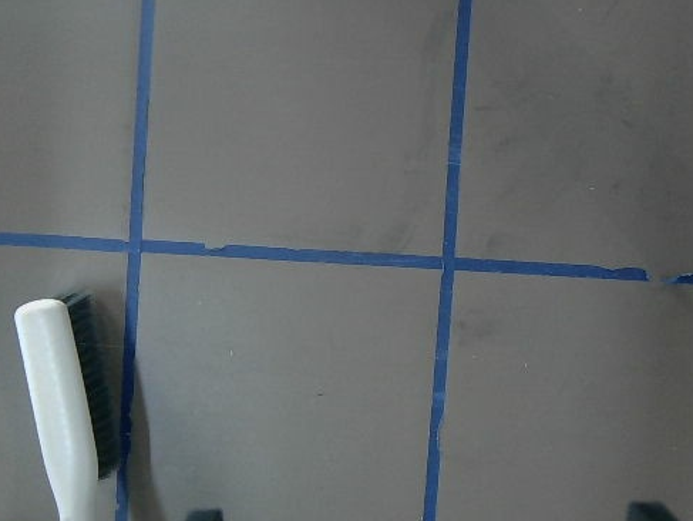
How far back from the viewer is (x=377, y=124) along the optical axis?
0.51 m

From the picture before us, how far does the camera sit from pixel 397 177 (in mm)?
509

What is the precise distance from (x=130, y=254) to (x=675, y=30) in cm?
45.3

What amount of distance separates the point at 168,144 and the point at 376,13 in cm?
18.9

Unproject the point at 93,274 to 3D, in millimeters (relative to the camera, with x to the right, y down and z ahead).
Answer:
(-198, 11, 525)

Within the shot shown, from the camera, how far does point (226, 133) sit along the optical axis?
516mm

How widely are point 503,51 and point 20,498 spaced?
0.52m

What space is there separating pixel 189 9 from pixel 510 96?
0.25 m

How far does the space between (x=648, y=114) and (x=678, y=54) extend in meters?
0.05

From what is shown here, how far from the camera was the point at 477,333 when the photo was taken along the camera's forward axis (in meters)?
0.51

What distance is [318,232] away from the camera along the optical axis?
1.684ft

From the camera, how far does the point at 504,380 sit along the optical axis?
50.6 cm

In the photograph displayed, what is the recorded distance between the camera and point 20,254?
20.76 inches

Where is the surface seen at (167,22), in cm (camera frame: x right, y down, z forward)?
(-13.7, -18.3, 51.6)

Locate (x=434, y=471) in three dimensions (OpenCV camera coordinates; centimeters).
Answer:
(6.9, 16.6, 51.1)

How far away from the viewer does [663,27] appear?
0.49m

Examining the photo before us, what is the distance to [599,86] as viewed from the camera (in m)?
0.50

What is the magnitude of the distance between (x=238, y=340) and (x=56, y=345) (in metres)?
0.13
